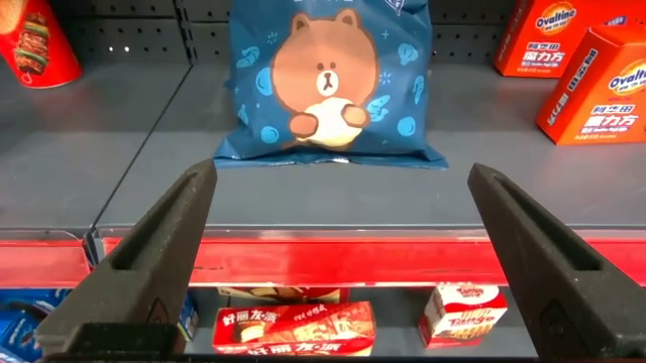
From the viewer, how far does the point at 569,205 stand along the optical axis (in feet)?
0.91

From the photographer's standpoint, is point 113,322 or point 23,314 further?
point 23,314

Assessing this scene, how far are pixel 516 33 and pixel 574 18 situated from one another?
6.3 centimetres

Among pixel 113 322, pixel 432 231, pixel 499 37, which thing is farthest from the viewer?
pixel 499 37

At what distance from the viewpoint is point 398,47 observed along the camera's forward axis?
0.28 metres

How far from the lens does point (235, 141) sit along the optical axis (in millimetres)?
297

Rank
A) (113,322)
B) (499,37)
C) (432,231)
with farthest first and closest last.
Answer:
(499,37), (432,231), (113,322)

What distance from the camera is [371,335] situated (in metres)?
0.50

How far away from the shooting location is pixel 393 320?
0.62 metres

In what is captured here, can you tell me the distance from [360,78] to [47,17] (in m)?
0.38

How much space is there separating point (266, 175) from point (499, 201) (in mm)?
220

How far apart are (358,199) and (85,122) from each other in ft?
0.99

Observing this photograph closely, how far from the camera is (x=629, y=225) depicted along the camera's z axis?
26.0 centimetres

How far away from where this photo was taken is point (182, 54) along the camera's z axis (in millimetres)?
448

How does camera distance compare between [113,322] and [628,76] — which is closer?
[113,322]

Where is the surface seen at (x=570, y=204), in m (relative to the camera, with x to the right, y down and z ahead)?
(0.206, 0.021, 0.276)

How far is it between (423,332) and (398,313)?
0.06 metres

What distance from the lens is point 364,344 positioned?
20.09 inches

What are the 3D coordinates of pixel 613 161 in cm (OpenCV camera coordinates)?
(27.9, -1.7, 31.9)

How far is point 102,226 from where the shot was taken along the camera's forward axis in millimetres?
251

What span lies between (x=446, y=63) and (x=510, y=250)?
0.44 metres

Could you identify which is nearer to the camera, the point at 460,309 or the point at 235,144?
the point at 235,144

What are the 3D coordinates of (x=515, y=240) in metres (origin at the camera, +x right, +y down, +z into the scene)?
(0.055, 0.018, 0.096)
